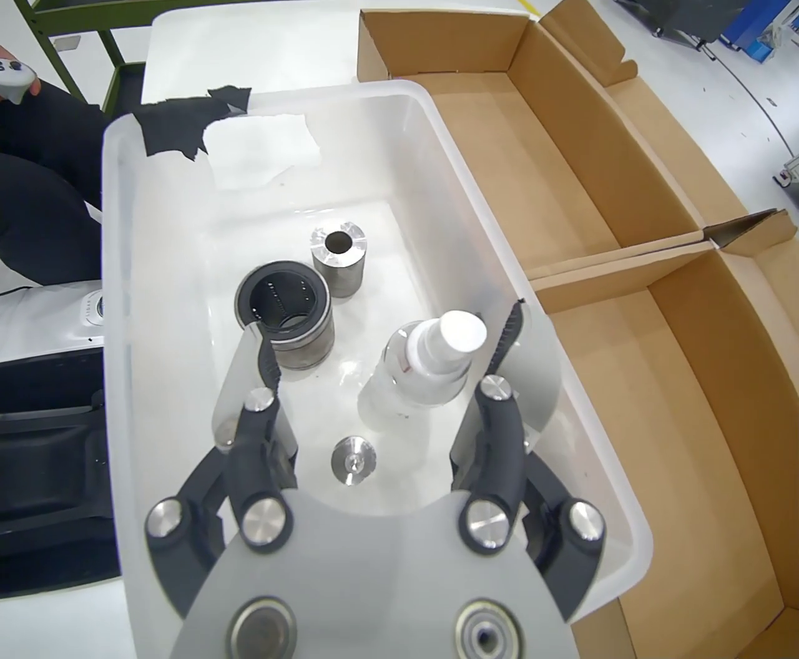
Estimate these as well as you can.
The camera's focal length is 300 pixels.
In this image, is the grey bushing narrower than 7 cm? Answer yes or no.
yes
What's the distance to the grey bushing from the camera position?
The camera is 19.7 cm from the grey bushing.
